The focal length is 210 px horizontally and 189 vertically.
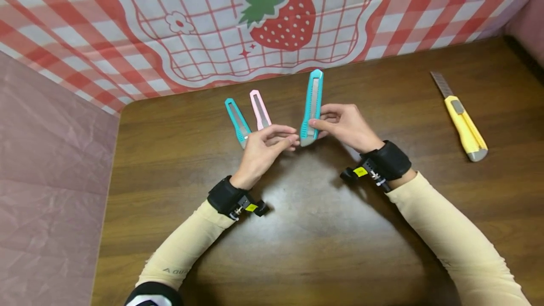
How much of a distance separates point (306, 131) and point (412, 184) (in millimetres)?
196

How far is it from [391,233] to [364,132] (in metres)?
0.217

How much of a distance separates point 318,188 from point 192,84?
425 mm

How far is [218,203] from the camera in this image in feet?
1.109

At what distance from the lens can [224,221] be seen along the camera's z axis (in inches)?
13.97

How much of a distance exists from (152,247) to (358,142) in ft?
1.478

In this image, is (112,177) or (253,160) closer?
(253,160)

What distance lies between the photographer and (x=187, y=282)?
1.293 ft

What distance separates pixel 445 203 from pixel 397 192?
0.062m

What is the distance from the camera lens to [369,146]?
1.066ft

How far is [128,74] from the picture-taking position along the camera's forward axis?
0.474 metres

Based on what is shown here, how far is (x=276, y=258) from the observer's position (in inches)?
15.23

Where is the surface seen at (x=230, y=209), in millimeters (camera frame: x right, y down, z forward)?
(-64, 109, 358)

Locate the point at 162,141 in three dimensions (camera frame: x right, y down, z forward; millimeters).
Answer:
(-260, -31, 512)

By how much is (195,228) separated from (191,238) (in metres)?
0.019

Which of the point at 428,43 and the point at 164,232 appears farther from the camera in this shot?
the point at 428,43

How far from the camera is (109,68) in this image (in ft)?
1.495

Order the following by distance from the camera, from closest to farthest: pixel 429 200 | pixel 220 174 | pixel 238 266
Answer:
pixel 429 200, pixel 238 266, pixel 220 174

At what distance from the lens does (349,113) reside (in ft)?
1.155

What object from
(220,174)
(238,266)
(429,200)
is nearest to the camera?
(429,200)

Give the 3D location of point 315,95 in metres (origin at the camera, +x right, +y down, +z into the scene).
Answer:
(0.091, -0.119, 0.389)

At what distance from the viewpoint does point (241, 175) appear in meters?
0.344

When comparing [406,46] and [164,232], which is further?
[406,46]
